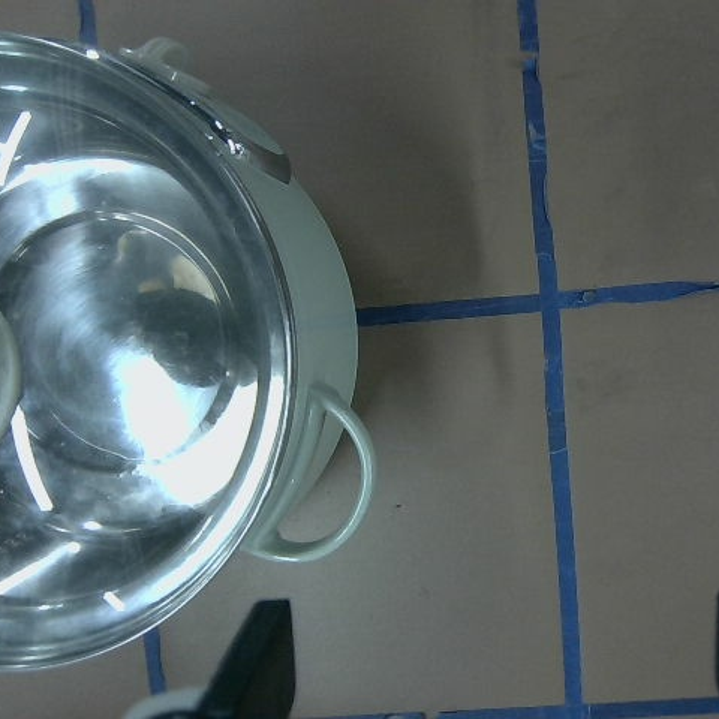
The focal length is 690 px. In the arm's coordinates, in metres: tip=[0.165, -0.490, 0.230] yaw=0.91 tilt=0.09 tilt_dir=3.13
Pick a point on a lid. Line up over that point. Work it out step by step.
Lid: at (120, 472)
Going straight down, the gripper lands at: (493, 455)
Gap right in the image ≈ -0.187 m
Gap up in the image ≈ 0.001 m
Image right, in the arm's axes = (cos(yaw), sin(yaw)) = (cos(0.91), sin(0.91)) = (0.614, 0.790)
Image up, in the arm's axes = (-sin(yaw), cos(yaw)) = (-0.790, 0.614)
Move = gap right × image right + gap up × image up = -0.187 × (0.614, 0.790) + 0.001 × (-0.790, 0.614) = (-0.116, -0.147) m
New position = tip + move = (0.165, -0.490) + (-0.116, -0.147) = (0.049, -0.637) m
Distance to move = √((-0.116)² + (-0.147)²) = 0.187 m
Lined up before the move (within 0.02 m)? 0.187 ≥ 0.02, so no
